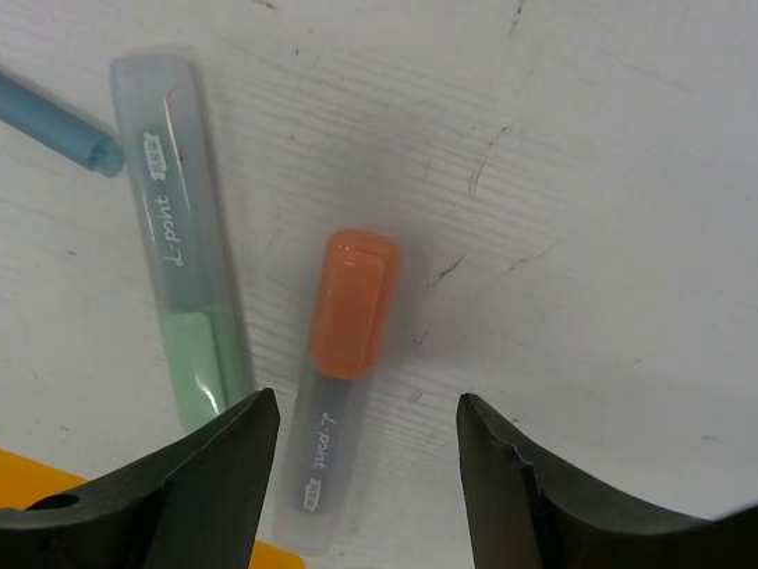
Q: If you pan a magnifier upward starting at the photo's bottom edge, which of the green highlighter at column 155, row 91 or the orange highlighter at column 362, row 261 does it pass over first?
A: the orange highlighter
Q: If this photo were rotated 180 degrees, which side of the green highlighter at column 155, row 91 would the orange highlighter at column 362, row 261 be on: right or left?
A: left
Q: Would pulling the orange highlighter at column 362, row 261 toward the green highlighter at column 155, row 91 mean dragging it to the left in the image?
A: yes
